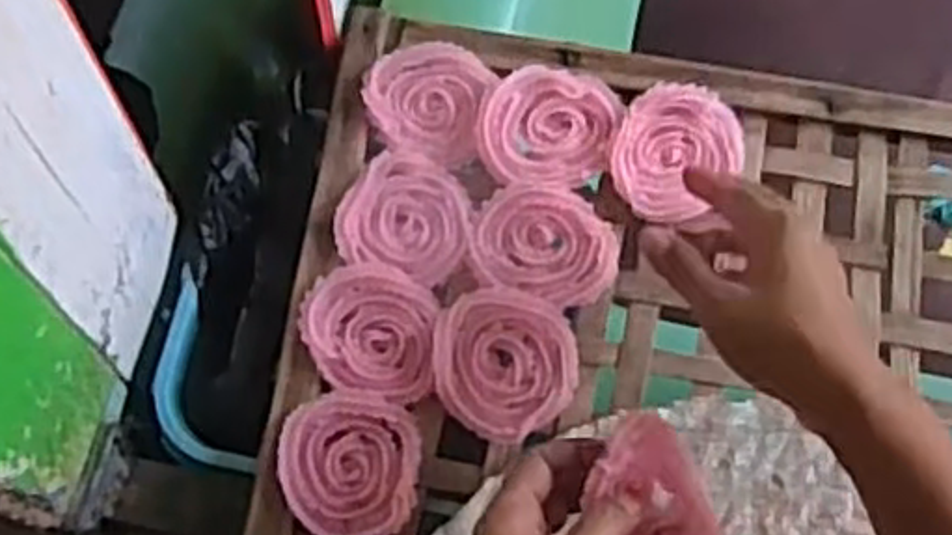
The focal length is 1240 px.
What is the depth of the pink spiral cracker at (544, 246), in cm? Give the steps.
Endpoints: (468, 248), (620, 248)
Real size ≈ 8.3 cm
Apparent size = 620 − 468 = 152 px
Distance from the camera = focal length × real size / apparent size = 1240 × 8.3 / 152 = 67.7 cm
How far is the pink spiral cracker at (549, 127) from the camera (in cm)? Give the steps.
Endpoints: (476, 123), (620, 123)
Real size ≈ 8.1 cm
Apparent size = 620 − 476 = 144 px
Distance from the camera = focal length × real size / apparent size = 1240 × 8.1 / 144 = 69.8 cm
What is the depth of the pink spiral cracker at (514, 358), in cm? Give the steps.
Endpoints: (505, 288), (505, 447)
Real size ≈ 8.6 cm
Apparent size = 447 − 288 = 159 px
Distance from the camera = focal length × real size / apparent size = 1240 × 8.6 / 159 = 67.1 cm
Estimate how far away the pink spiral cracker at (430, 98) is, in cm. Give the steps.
Endpoints: (363, 83), (478, 118)
Real size ≈ 6.8 cm
Apparent size = √((478 − 363)² + (118 − 83)²) = 120 px
Distance from the camera = focal length × real size / apparent size = 1240 × 6.8 / 120 = 70.3 cm
